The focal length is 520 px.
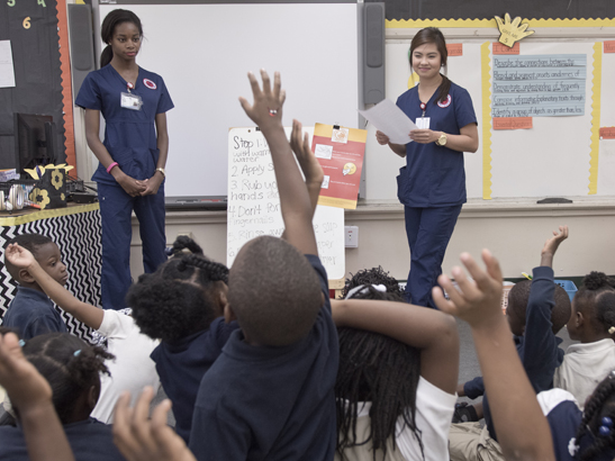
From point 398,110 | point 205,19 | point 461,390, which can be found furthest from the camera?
point 205,19

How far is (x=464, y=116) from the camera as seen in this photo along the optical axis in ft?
8.24

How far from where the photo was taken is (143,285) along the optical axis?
1037mm

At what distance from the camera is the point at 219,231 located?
134 inches

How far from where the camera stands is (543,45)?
3.45 metres

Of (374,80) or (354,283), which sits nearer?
(354,283)

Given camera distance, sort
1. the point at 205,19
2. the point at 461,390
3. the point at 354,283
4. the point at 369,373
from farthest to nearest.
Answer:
the point at 205,19 → the point at 461,390 → the point at 354,283 → the point at 369,373

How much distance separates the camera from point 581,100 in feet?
11.5

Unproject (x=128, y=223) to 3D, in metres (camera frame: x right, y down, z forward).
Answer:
(-0.91, -0.04, 2.64)

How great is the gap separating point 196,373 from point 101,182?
1914 millimetres

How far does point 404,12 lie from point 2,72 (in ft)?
8.48

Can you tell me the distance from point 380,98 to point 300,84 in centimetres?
52

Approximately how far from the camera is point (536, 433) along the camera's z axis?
2.27ft

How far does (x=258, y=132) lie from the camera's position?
326 centimetres

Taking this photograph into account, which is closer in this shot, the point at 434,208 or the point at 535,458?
the point at 535,458

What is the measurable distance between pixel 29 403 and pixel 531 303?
107cm

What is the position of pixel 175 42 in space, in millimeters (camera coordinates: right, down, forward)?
(-828, -1185, 3288)

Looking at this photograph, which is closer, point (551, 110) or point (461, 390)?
point (461, 390)

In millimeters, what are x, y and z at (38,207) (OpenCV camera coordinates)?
(-1344, -115, 2601)

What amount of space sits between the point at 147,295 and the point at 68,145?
9.00 feet

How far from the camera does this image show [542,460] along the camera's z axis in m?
0.70

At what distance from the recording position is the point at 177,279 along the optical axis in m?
1.04

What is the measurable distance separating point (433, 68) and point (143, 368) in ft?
6.25
